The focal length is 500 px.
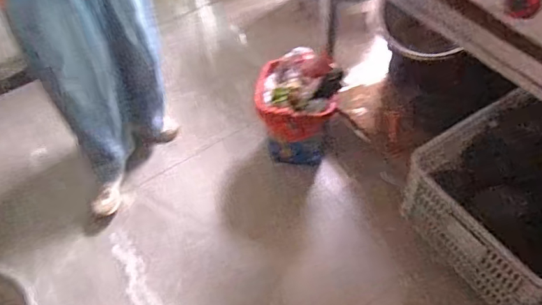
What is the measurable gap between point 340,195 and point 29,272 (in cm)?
98.7

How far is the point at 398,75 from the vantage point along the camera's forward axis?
5.848 ft

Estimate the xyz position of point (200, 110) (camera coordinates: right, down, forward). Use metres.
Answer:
(-0.274, -0.162, 1.925)

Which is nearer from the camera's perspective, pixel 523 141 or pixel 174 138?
pixel 523 141

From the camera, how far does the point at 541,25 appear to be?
942 millimetres

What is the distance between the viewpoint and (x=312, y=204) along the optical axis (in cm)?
163.6

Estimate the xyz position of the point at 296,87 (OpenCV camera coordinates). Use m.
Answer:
(0.085, -0.215, 1.629)

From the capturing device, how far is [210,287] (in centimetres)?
149.8

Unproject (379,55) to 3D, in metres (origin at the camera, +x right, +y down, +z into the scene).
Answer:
(0.402, -0.357, 1.832)

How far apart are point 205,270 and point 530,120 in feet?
3.321

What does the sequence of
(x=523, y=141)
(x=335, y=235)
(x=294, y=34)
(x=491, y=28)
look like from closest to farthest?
(x=491, y=28) < (x=523, y=141) < (x=335, y=235) < (x=294, y=34)

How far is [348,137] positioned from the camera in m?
1.678

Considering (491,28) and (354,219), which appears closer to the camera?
(491,28)

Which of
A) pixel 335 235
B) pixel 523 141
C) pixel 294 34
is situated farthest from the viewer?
pixel 294 34

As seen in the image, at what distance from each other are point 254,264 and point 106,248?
0.466 metres

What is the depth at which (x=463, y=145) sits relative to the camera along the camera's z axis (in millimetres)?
1360

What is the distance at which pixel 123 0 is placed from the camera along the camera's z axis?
133.6 cm

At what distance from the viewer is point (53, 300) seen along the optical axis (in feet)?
4.774

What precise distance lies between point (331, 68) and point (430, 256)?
67.6 centimetres

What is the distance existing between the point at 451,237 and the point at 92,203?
1.103 metres

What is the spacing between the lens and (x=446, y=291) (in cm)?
139.4

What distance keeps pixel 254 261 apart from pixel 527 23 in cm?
99.9

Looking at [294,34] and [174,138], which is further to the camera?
[294,34]
